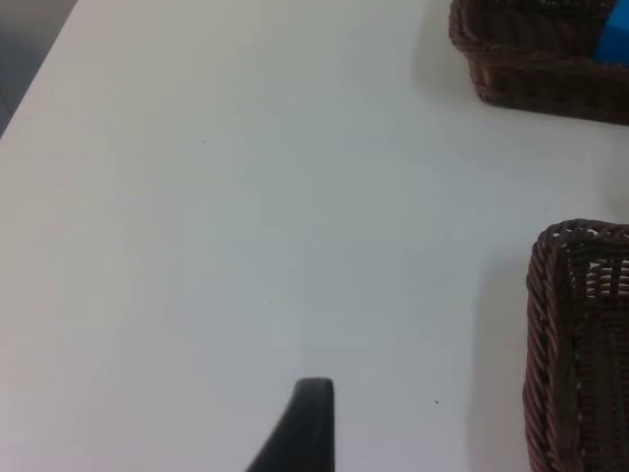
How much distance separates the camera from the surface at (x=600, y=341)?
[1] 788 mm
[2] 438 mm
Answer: 2
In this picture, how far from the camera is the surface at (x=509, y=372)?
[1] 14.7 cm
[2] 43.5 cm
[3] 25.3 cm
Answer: 2
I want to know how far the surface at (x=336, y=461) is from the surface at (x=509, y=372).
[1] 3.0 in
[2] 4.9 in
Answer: 2
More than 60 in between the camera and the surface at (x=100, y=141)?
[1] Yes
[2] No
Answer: 2
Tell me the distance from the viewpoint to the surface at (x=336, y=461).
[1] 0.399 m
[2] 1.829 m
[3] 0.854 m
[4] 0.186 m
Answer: 1
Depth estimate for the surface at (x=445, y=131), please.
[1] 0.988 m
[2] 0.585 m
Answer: 2
